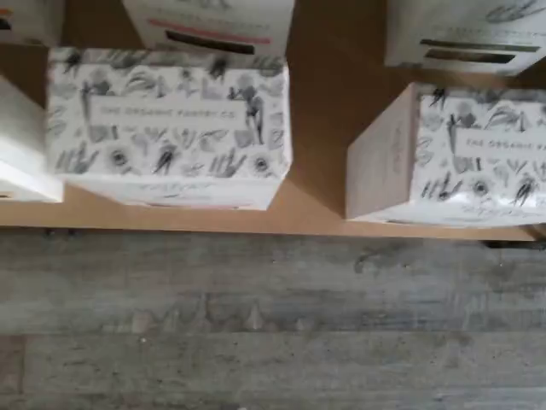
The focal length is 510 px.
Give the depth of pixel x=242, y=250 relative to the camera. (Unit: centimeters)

51.0 cm

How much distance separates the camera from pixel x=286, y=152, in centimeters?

26.3 cm

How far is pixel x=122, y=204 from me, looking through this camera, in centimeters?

43.5 cm

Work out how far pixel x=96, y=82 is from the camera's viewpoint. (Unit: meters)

0.257 m

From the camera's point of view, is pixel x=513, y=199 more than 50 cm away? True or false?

False

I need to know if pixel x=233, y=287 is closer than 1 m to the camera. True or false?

True

